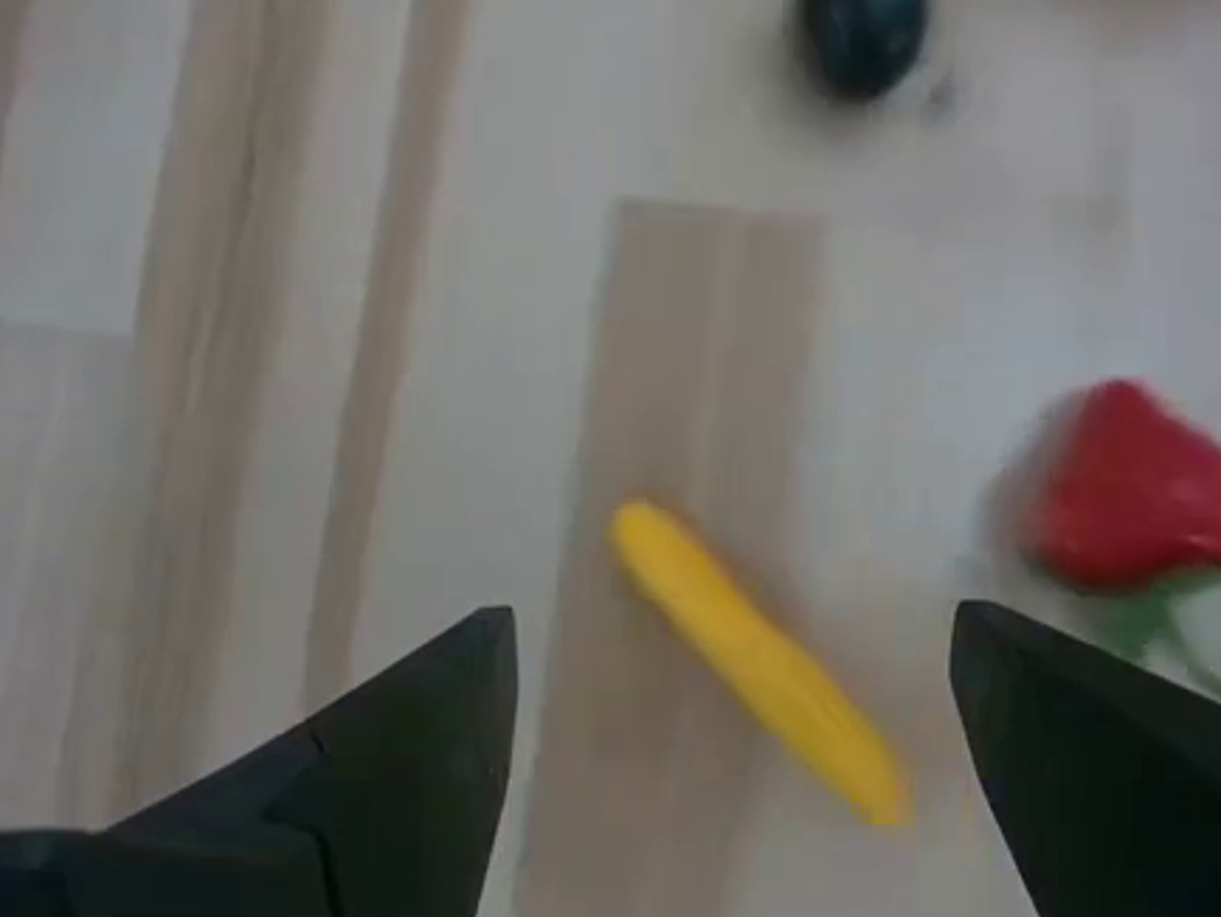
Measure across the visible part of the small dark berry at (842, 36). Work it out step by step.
True size ~ 2.1 cm
Endpoints: (797, 36), (924, 36)
Size in pixels = 924 - 797 = 127 px
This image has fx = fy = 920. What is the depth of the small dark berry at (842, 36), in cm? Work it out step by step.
Depth = focal length * true size / size in pixels = 920 * 2.1 / 127 = 15.2 cm
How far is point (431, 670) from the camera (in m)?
0.086
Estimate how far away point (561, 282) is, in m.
0.168
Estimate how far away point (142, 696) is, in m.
0.168
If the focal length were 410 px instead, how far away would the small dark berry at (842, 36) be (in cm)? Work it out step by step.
Depth = focal length * true size / size in pixels = 410 * 2.1 / 127 = 6.8 cm
